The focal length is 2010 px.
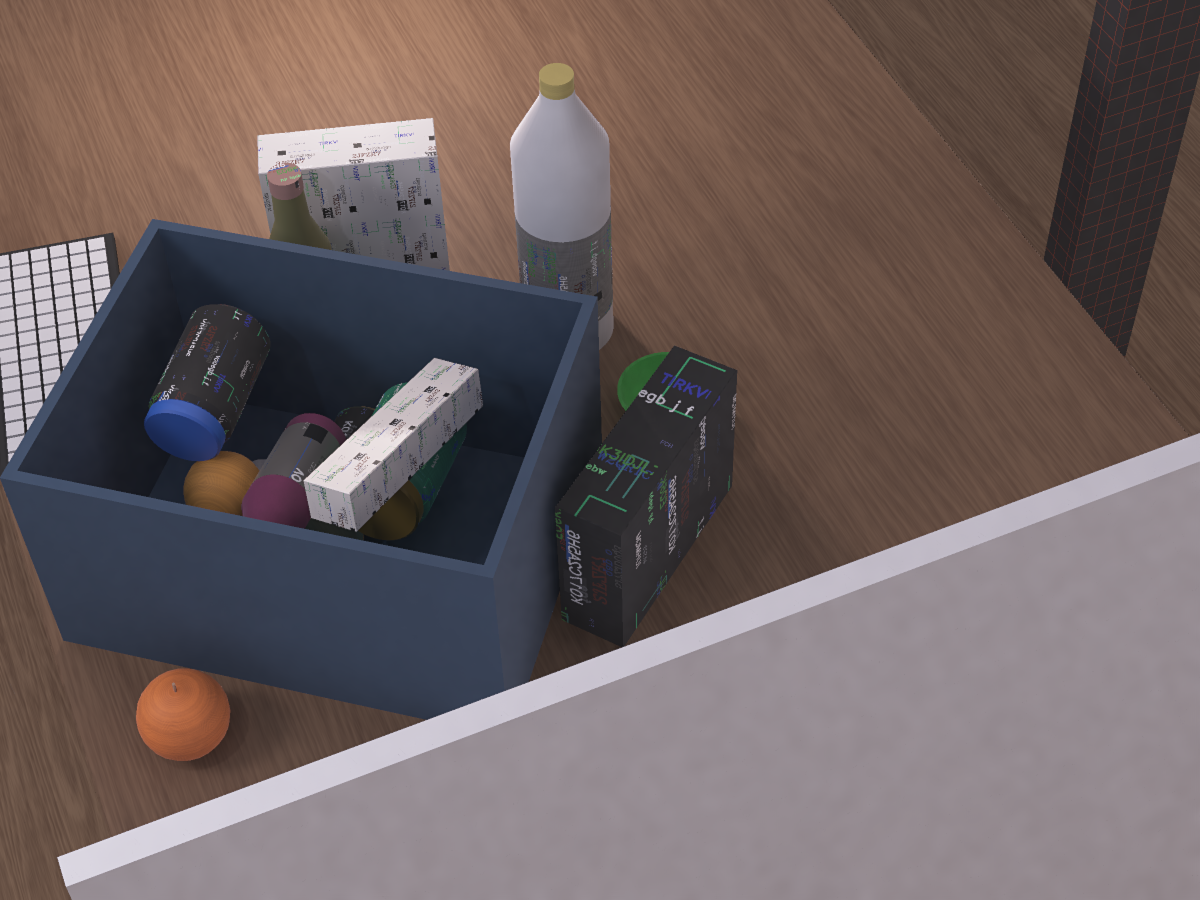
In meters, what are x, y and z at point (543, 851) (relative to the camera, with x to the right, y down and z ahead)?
(-0.037, 0.260, 1.305)

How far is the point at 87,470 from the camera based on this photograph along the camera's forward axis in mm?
1691

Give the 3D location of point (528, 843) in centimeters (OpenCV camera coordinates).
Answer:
(-4.6, 25.2, 128.9)

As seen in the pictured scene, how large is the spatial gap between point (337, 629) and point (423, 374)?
237 mm

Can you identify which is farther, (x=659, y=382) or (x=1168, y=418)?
(x=1168, y=418)

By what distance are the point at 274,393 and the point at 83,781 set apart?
3.447 ft

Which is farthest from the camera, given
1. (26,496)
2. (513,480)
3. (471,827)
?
(513,480)

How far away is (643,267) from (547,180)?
0.273 meters

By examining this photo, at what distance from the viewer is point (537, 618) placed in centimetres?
168.0

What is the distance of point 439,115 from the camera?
2.165 meters

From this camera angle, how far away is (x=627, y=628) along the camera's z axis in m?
1.702

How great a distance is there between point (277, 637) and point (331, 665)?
0.163ft

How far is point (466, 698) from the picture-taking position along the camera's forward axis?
1628mm

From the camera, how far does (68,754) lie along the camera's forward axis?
273.9 centimetres

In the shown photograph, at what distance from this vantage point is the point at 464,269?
2.012m

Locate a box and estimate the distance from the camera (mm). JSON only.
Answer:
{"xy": [646, 495], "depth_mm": 1618}

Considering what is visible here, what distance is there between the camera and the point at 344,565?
152.8cm

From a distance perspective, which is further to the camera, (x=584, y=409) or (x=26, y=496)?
(x=584, y=409)
